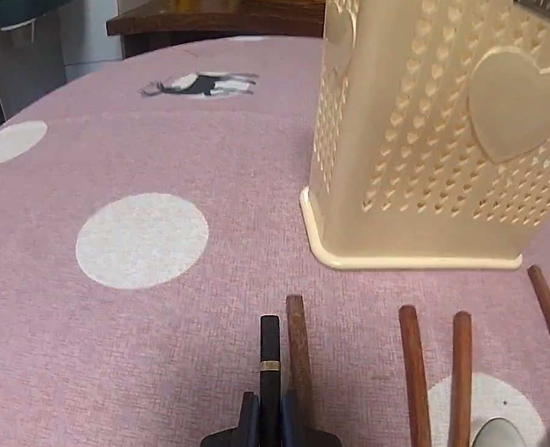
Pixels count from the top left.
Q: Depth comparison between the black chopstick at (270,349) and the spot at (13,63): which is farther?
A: Probably the spot at (13,63).
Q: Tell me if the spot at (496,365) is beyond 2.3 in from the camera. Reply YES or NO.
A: YES
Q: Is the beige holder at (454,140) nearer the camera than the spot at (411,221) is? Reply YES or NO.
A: YES
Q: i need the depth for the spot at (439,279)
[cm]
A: Approximately 18.0 cm.
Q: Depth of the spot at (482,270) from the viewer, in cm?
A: I'd estimate 18.9 cm.
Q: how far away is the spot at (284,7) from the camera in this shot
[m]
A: It's about 0.672 m away.
